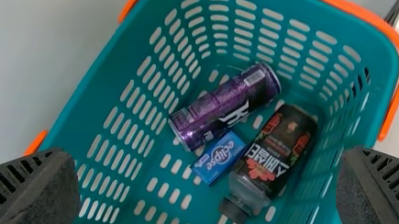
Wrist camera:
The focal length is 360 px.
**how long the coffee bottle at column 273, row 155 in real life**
Looks like 15.9 centimetres.

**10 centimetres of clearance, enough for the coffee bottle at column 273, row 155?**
yep

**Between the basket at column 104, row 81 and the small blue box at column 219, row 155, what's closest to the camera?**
The basket is closer.

